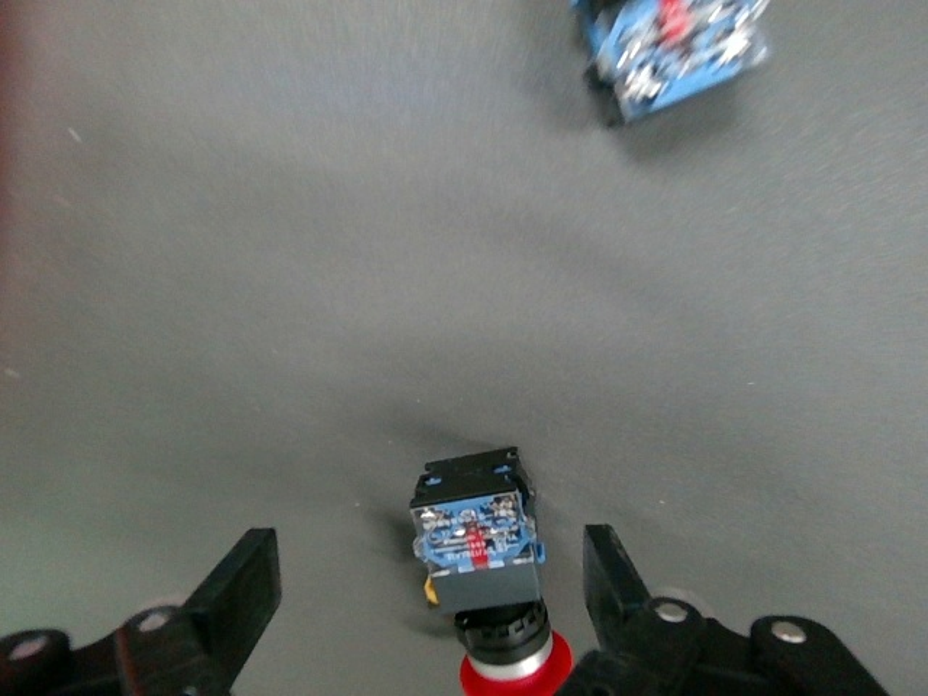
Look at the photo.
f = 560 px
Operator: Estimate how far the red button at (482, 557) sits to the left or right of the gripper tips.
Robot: right by 1.4 centimeters
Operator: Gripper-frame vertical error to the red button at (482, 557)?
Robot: up by 0.7 centimeters
